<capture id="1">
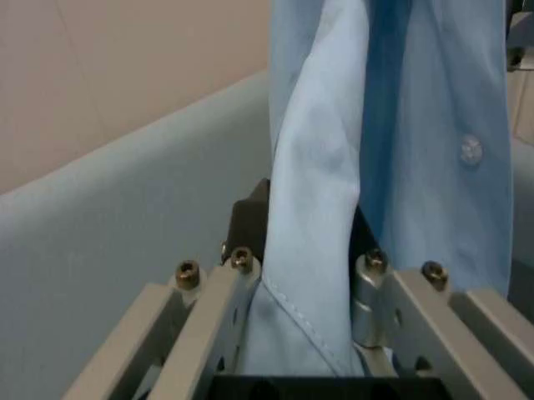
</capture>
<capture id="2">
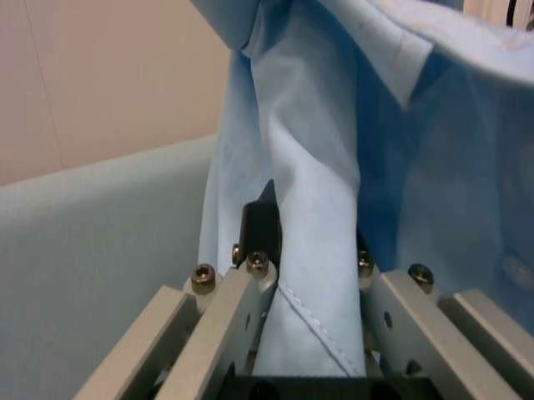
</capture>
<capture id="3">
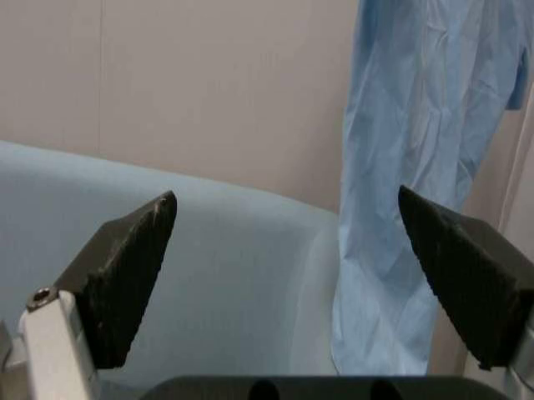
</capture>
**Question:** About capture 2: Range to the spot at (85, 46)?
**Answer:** 51.6 centimeters

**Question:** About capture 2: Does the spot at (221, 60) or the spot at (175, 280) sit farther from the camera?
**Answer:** the spot at (221, 60)

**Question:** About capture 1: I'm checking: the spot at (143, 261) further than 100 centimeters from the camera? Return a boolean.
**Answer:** false

